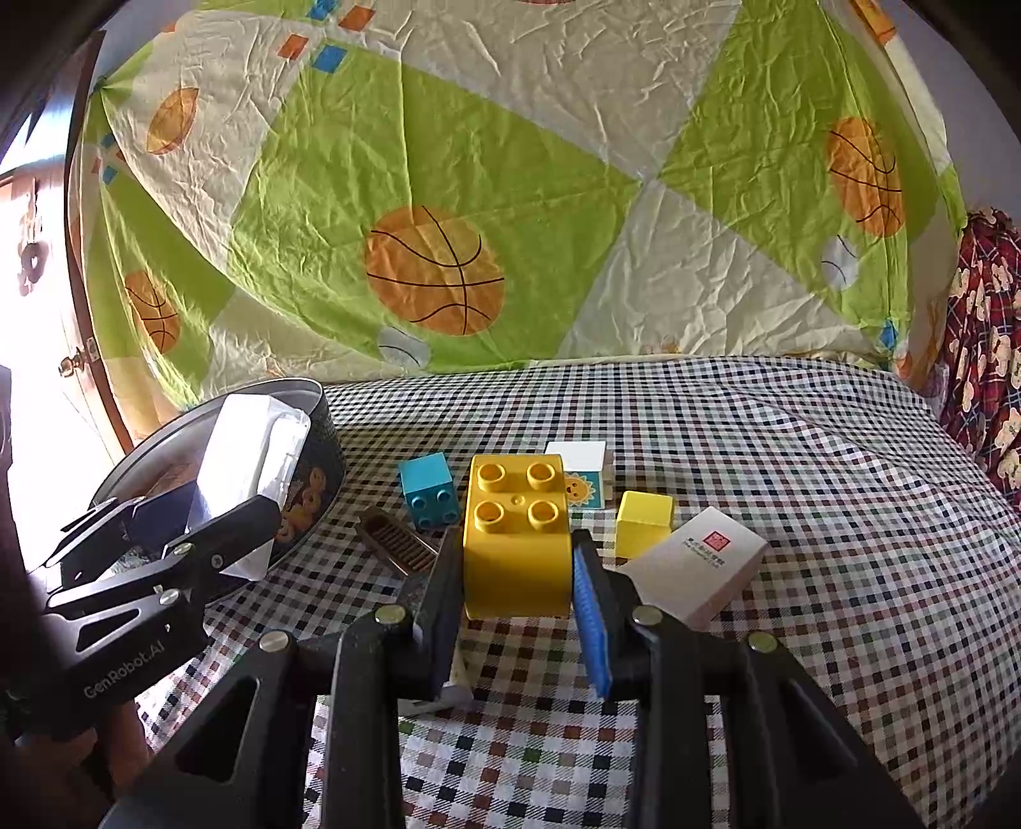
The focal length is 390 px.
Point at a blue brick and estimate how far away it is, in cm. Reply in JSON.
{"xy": [429, 487], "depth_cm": 23.0}
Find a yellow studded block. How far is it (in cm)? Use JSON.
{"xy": [517, 542], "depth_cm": 10.9}
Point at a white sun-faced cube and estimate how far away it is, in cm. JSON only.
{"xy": [584, 482], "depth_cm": 23.1}
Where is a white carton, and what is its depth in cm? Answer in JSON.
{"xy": [699, 568], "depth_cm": 15.8}
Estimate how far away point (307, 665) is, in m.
0.064
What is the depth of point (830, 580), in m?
0.155
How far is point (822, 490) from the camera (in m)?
0.215
